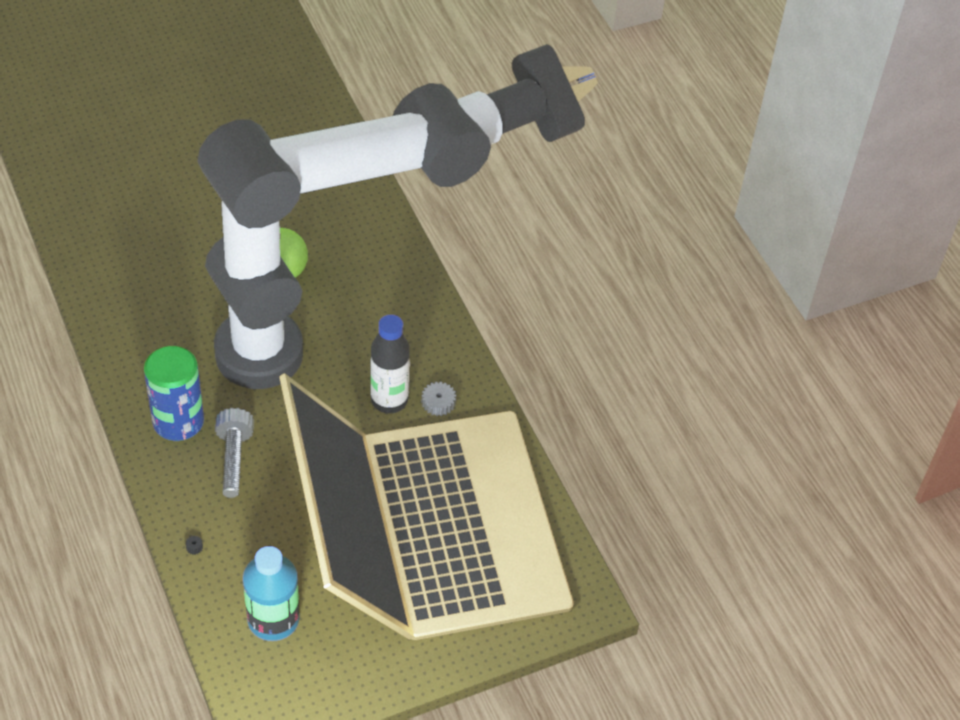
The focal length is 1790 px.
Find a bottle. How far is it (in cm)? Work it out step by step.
Pixel: (390, 366)
Edges: (371, 364), (408, 364)
Size in pixels = 408 - 371 = 37 px
Real size: about 4.7 cm
Distance = focal length * real size / size in pixels = 1790 * 4.7 / 37 = 227.4 cm
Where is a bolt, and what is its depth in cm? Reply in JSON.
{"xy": [233, 434], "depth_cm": 227.6}
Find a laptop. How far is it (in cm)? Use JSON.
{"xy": [427, 520], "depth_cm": 223.5}
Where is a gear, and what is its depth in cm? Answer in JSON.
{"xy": [438, 399], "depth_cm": 234.8}
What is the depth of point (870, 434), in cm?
353.5
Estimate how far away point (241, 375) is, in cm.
233.8
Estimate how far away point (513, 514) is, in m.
2.248
